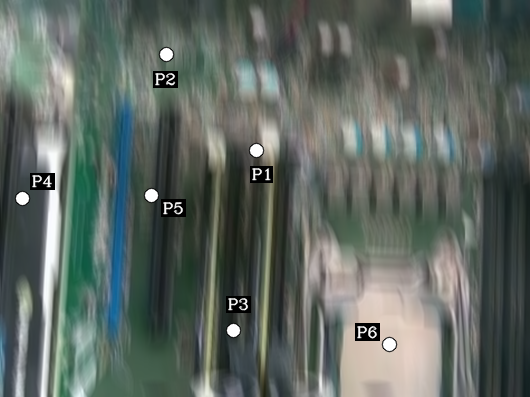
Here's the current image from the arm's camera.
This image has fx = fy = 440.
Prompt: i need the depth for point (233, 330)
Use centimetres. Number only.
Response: 18

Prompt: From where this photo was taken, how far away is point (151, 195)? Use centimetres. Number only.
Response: 18

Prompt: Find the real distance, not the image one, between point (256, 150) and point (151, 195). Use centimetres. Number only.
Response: 5

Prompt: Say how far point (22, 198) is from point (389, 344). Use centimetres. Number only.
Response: 15

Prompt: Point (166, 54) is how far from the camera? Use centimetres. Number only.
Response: 18

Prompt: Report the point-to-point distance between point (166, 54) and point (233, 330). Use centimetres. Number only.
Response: 12

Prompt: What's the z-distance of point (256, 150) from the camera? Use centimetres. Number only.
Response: 18

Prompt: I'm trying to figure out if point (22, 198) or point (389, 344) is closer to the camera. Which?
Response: point (22, 198)

